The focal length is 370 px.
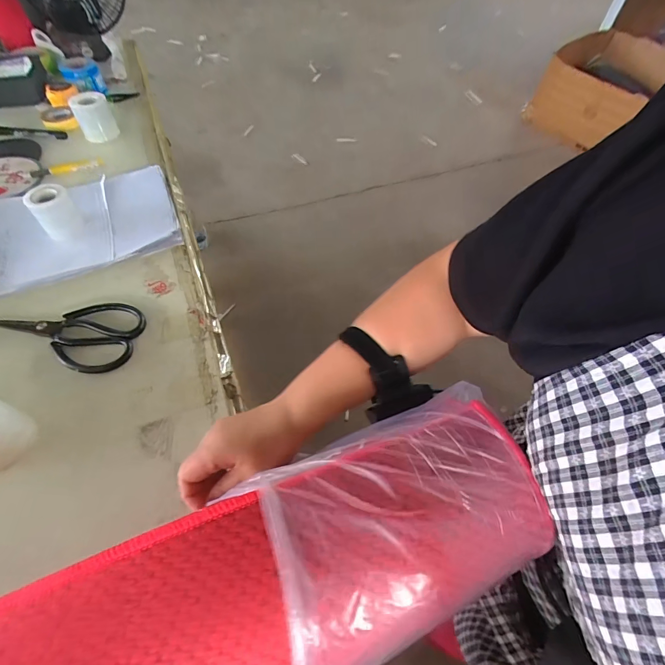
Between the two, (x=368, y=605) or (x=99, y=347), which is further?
(x=99, y=347)

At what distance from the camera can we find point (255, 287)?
2.06 m

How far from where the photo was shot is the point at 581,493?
218mm

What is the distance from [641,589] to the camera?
18.1 centimetres

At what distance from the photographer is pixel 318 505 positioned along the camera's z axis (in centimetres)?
25.4

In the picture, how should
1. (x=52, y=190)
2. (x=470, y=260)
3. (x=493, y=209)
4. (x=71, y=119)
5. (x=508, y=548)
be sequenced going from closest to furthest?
1. (x=508, y=548)
2. (x=470, y=260)
3. (x=52, y=190)
4. (x=71, y=119)
5. (x=493, y=209)

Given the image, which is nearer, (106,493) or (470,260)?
(470,260)

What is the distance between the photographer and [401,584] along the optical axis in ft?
0.79

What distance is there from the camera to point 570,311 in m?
0.22

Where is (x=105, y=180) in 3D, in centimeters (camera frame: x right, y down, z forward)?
(-40.4, -27.0, 65.6)

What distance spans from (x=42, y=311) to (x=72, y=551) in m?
0.31

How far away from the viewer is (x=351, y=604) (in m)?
0.23

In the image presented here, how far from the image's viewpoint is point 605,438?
207 millimetres

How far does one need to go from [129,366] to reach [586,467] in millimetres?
478

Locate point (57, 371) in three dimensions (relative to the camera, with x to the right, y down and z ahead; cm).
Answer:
(-34.2, 4.8, 45.7)

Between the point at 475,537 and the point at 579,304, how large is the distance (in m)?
0.17

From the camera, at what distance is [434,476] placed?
267mm

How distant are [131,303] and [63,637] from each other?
0.40 meters

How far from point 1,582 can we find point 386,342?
43.1cm

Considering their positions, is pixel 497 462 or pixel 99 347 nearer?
pixel 497 462

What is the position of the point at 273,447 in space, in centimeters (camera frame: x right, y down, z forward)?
(-5.2, 10.1, 32.4)

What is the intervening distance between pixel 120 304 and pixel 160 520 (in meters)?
0.29

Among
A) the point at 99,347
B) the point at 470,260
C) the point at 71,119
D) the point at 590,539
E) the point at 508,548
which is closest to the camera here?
the point at 590,539
